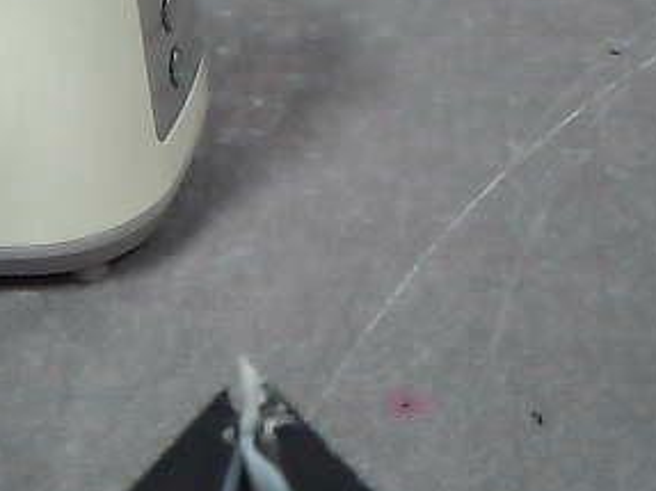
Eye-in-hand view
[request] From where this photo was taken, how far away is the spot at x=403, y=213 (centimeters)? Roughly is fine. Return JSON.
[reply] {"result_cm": 39}
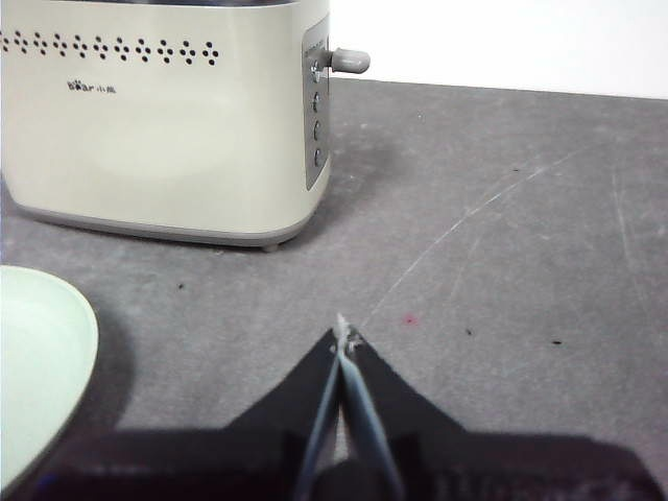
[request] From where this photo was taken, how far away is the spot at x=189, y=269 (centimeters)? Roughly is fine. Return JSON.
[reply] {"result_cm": 34}
